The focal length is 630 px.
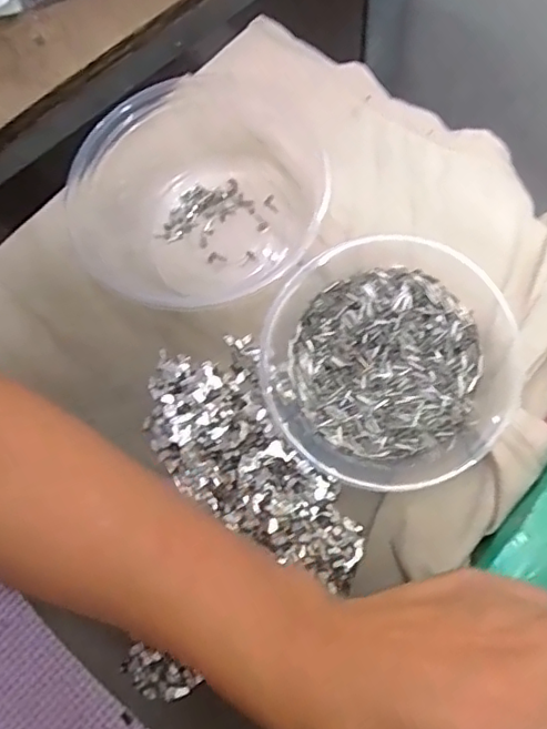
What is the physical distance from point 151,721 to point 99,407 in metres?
0.147

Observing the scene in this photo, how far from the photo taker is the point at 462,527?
29.8cm

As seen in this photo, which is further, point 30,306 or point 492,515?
point 30,306

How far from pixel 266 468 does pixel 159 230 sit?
0.159 metres

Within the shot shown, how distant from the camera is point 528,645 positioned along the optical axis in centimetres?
20.4

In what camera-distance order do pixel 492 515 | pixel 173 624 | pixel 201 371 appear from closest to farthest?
pixel 173 624, pixel 492 515, pixel 201 371

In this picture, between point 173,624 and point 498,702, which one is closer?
point 498,702

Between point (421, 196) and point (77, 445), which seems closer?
point (77, 445)

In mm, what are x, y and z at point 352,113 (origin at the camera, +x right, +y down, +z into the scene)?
(50, -161, 383)

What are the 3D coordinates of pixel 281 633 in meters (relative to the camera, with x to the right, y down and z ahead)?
(0.004, 0.088, 0.224)

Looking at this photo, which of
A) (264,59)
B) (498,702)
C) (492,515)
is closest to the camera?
(498,702)

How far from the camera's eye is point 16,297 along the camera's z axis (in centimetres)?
38.5

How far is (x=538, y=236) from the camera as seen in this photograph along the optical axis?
0.353 m

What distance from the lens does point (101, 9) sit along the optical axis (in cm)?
39.2

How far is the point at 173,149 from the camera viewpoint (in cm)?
39.0

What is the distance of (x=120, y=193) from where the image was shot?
15.32 inches

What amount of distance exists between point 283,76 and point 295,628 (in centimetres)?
30.9

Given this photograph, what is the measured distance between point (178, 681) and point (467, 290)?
24.2cm

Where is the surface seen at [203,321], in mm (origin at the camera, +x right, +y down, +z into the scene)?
(-39, -26, 361)

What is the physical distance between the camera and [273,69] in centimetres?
38.0

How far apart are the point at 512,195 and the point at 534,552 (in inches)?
8.17

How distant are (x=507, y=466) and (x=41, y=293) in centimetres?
27.4

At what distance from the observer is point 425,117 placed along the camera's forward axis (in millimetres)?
384
